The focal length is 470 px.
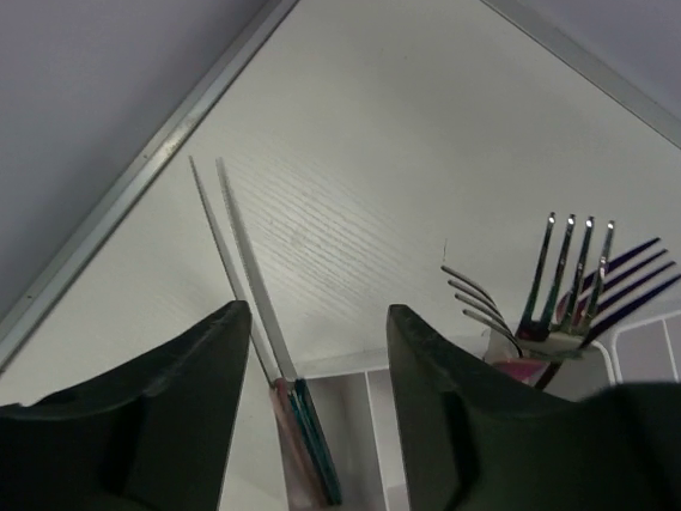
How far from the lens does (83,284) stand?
0.297m

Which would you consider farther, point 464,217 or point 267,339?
point 464,217

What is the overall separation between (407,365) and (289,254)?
214 mm

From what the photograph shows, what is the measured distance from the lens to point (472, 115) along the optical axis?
35.7 centimetres

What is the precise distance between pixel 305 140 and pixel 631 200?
26.0cm

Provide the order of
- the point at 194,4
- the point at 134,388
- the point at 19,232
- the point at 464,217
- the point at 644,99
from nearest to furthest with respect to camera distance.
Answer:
the point at 134,388, the point at 19,232, the point at 194,4, the point at 464,217, the point at 644,99

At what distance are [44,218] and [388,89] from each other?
0.825ft

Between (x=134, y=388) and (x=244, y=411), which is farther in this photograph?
(x=244, y=411)

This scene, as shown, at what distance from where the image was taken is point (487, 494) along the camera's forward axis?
0.060 meters

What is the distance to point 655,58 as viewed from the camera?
0.368 m

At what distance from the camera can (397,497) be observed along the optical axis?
30.6cm

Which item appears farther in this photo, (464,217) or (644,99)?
(644,99)

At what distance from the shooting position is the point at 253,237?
1.042 ft

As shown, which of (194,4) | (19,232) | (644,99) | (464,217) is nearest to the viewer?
(19,232)

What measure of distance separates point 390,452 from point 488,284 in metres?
0.136

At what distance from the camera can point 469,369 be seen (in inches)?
3.55

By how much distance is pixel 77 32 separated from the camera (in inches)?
8.85

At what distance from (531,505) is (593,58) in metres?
0.432

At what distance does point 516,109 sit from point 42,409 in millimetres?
375

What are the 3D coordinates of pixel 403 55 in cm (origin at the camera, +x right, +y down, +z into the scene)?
(4.8, -15.2, 35.6)

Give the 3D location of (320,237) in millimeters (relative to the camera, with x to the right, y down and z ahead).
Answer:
(-14, -12, 325)

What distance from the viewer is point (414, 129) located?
0.348m

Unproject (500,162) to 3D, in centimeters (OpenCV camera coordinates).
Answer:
(12.2, -7.1, 35.6)
